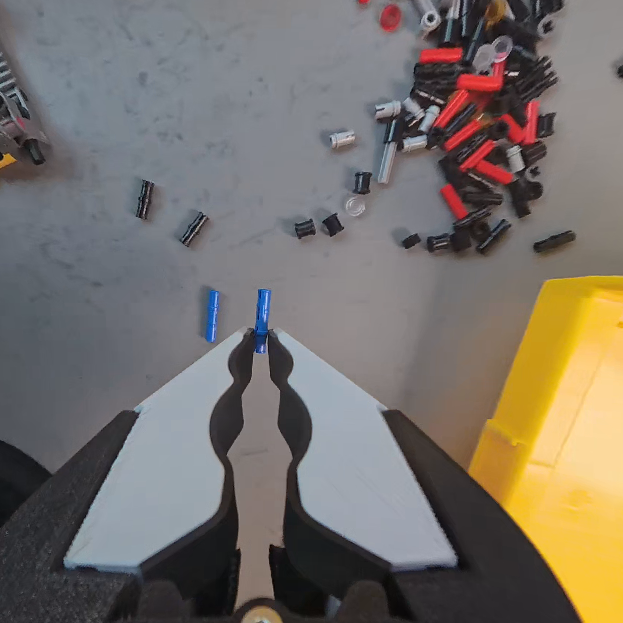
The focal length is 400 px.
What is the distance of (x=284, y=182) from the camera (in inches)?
7.36

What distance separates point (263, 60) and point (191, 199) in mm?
62

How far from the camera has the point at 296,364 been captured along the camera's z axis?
0.369 feet

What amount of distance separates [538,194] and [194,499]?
0.638 ft

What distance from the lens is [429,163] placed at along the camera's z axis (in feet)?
0.635

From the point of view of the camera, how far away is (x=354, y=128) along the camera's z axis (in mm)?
189

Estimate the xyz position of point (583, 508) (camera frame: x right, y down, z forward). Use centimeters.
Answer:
(14.1, 10.4, 21.4)

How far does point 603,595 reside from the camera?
0.221 metres

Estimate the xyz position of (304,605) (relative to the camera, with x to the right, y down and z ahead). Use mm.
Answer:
(-4, 167, 205)

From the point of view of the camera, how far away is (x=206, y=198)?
18.4 centimetres

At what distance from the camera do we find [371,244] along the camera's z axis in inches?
7.64

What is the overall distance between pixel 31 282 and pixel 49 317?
0.017m

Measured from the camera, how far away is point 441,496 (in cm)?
7.3

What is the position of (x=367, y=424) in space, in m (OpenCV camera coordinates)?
(0.012, 0.026, 0.090)

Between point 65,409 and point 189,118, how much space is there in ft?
0.485

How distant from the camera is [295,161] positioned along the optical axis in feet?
0.613

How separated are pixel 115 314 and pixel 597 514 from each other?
0.267m
